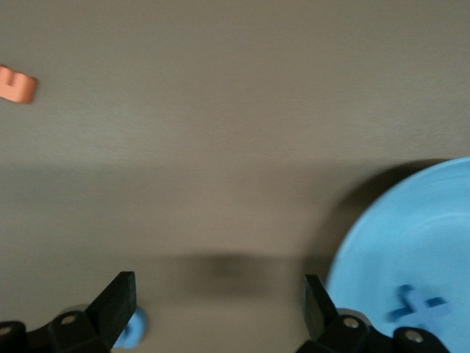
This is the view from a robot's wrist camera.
Find the gripper displacement, left-right and up-down in the camera view, that aligns it with the blue plate at pixel (407, 248).
To aim the arm at the blue plate at pixel (407, 248), jog it 0.128 metres right and 0.012 metres up.
Left or right: which way must the jaws travel to line up with the orange letter at pixel (17, 86)?
The orange letter at pixel (17, 86) is positioned to the gripper's left.
Report the distance the orange letter at pixel (17, 86) lies ahead of the fingertips along the gripper's heading.
Counting only the direction the gripper points, the orange letter at pixel (17, 86) is ahead of the jaw tips by 0.041 metres.
how far till the fingertips are even with the blue plate at pixel (407, 248)
The fingertips would draw level with the blue plate at pixel (407, 248) after a forward move of 0.032 metres.
In the wrist camera, up or down from the end effector centerline, how far is the orange letter at pixel (17, 86)?
In end-effector coordinates, the vertical delta from the gripper's pointing axis to the orange letter at pixel (17, 86) is 0.123 metres up.
